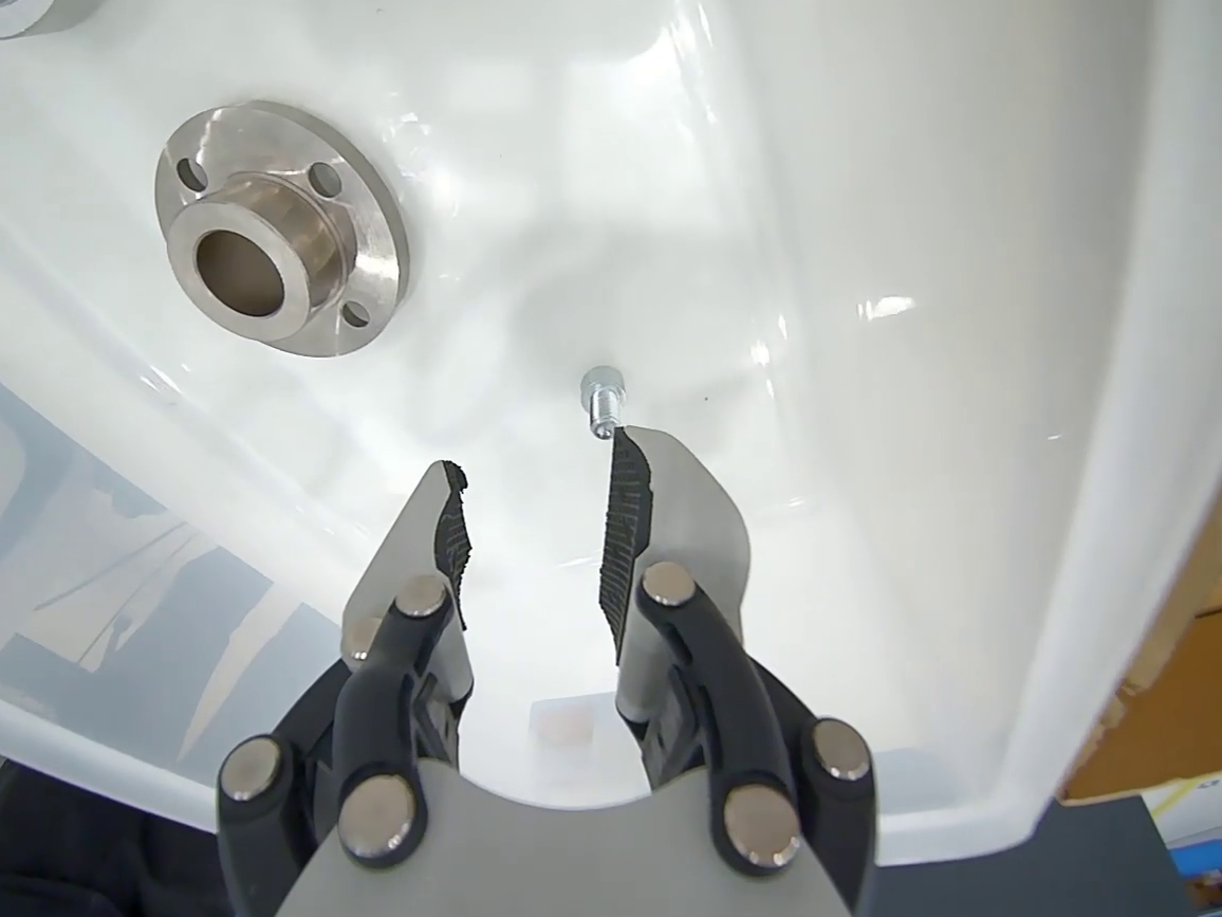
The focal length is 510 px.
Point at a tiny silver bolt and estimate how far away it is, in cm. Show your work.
Position in the image: (602, 399)
Endpoints: (603, 366), (603, 439)
Apparent size = 439 - 366 = 73 px
True size ~ 2.0 cm
Depth = focal length * true size / apparent size = 510 * 2.0 / 73 = 14.0 cm
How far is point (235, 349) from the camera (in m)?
0.143
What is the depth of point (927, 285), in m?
0.117
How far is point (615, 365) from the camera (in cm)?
14.0
